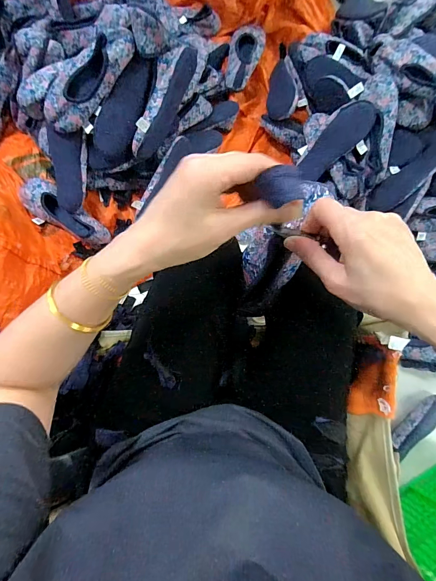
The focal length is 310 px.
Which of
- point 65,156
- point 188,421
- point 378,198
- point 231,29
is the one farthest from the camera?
point 231,29

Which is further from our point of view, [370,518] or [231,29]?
[231,29]

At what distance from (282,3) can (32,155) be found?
3.010 ft

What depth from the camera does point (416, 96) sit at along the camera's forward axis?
0.81 metres

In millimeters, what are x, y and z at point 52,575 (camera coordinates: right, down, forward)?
(-95, 163, 178)

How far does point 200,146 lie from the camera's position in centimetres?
86.2

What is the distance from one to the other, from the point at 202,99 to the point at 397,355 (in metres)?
0.81

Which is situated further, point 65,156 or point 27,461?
point 65,156

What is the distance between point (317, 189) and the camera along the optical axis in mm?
304

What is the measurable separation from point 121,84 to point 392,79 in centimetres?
67.0

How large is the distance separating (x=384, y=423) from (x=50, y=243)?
83.3cm

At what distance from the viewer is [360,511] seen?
46.2 cm

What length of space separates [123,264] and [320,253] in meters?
0.16

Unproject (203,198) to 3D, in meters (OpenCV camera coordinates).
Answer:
(-0.010, -0.061, 0.206)

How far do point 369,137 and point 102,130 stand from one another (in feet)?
2.22

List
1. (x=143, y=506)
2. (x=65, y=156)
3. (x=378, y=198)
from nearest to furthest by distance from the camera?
(x=143, y=506)
(x=65, y=156)
(x=378, y=198)

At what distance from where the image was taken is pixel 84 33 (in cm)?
79.8

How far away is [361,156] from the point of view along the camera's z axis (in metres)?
0.84

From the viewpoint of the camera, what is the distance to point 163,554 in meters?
0.20

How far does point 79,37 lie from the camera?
800mm

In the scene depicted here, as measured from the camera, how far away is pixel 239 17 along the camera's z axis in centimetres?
100.9

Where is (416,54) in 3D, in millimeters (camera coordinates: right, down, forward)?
(493, -589, 775)

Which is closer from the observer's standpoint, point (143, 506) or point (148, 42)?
point (143, 506)
